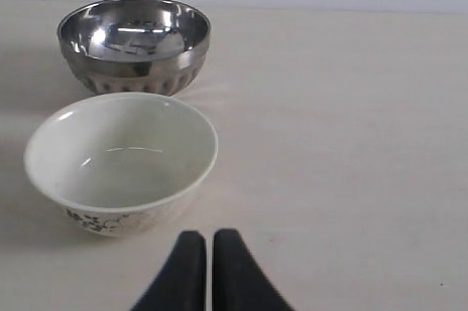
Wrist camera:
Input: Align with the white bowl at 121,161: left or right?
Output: left
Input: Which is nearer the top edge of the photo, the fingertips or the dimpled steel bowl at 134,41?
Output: the dimpled steel bowl at 134,41
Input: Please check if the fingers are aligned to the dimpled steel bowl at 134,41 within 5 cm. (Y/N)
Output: N
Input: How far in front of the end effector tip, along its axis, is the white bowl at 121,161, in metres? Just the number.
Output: 0.259
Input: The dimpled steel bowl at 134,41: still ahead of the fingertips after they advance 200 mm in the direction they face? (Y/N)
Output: Y
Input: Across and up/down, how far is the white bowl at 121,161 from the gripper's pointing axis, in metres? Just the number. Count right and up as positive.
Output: [-0.069, -0.087]
